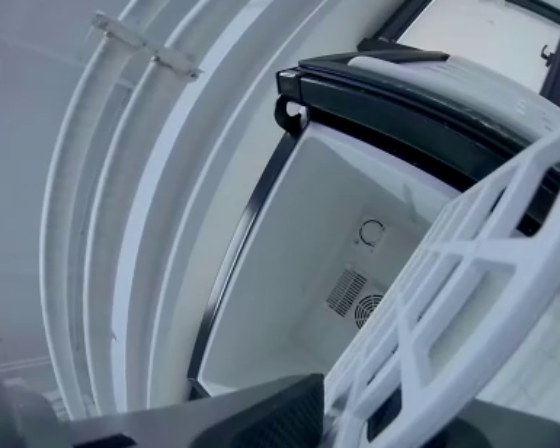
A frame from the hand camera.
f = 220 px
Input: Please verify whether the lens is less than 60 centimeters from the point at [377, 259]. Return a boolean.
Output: true
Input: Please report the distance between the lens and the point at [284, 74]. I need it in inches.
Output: ~7.2 inches
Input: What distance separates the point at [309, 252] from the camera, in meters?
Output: ~0.329 meters
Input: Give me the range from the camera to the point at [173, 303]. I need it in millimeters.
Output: ~993 millimeters
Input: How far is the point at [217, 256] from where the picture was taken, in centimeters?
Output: ~104.8 centimeters
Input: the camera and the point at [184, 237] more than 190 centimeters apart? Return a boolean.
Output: false
